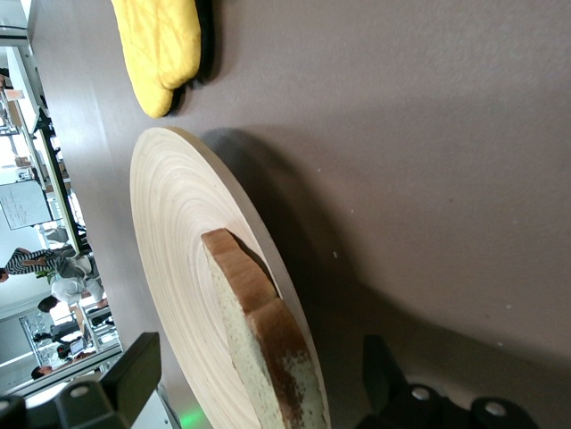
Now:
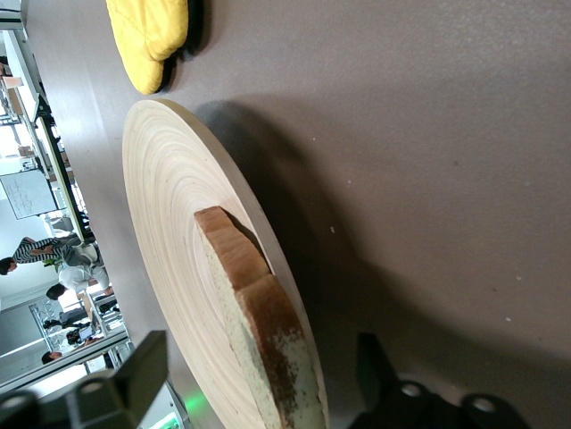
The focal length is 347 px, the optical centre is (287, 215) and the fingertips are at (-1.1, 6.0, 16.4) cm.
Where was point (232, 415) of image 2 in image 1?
out of view
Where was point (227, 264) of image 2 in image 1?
[236, 288]
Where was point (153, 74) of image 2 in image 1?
[162, 100]
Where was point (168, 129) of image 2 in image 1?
[177, 154]
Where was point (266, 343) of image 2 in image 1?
[275, 365]
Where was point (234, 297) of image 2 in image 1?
[243, 319]
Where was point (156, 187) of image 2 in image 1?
[162, 206]
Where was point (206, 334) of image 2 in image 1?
[207, 351]
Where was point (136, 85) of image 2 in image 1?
[144, 109]
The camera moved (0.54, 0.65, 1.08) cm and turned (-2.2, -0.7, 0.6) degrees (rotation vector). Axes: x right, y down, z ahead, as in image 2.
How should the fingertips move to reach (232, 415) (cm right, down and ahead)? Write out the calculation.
In image 1: out of view, so can't triangulate
Depth by eye ~ 31.6 cm
Right of the camera = (x - centre x) * depth / focal length = (232 - 287) * 31.6 / 347 = -5.0 cm
Down from the camera = (y - centre y) * depth / focal length = (415 - 215) * 31.6 / 347 = 18.2 cm
Offset = (right, down, depth) - fingertips = (-5.0, 18.2, 31.6) - (-1.1, 6.0, 16.4) = (-3.9, 12.2, 15.2) cm
Would closing now pinch that exact spot? no
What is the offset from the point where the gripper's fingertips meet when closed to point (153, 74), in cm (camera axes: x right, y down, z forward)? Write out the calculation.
In image 1: (162, 100)
Lens distortion: small
Without the rotation = (162, 100) rotated by (2.2, 0.7, -0.6) degrees = (164, 87)
Shift in y = 87 - 74 = 13 px
Pixels from centre = 87 - 215 = -128 px
Depth = (focal length * move down - pixels from centre * move ahead) / shift = (347 * 0.65 - (-128) * 1.08) / 13 = (225.55 - (-138.24)) / 13 = 363.79 / 13 = 28.0 cm
Right of the camera ~ -11.0 cm
Down from the camera ~ -11.5 cm
Offset = (right, down, depth) - fingertips = (-11.0, -11.5, 28.0) - (-1.1, 6.0, 16.4) = (-9.9, -17.5, 11.6) cm
Would closing now pinch that exact spot? no
